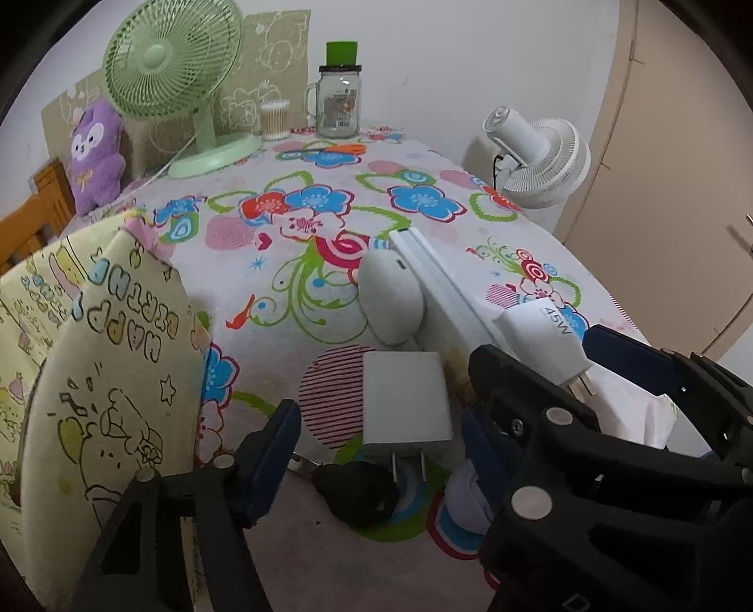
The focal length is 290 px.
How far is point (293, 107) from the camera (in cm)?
43.6
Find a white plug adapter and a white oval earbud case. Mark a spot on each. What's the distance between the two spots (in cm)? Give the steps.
White plug adapter: at (407, 400), depth ~ 12.3 cm
White oval earbud case: at (391, 297), depth ~ 14.2 cm
Difference across the image ~ 4.7 cm
Depth difference = 14.2 - 12.3 = 1.9 cm
Straight-line distance = sqrt(difference across the image**2 + depth difference**2) = sqrt(4.7**2 + 1.9**2) = 5.1 cm
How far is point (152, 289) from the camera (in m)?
0.09
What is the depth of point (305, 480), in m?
0.12
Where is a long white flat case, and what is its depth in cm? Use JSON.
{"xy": [447, 287], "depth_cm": 14.2}
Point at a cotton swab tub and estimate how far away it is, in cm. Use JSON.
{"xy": [276, 120], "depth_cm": 39.5}
